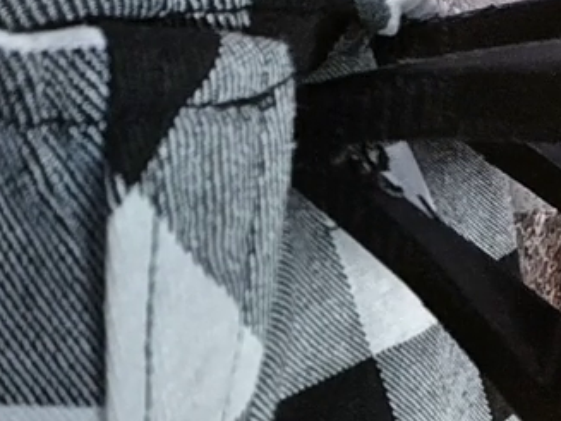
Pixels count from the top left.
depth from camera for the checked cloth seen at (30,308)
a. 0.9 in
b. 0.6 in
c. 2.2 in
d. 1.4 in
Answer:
c. 2.2 in
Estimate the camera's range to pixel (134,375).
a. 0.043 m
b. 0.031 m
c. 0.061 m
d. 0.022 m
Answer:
c. 0.061 m
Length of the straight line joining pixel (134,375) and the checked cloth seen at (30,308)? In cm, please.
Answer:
1.4 cm
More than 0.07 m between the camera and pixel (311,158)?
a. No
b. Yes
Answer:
b. Yes
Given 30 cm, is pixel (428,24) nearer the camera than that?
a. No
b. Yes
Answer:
b. Yes
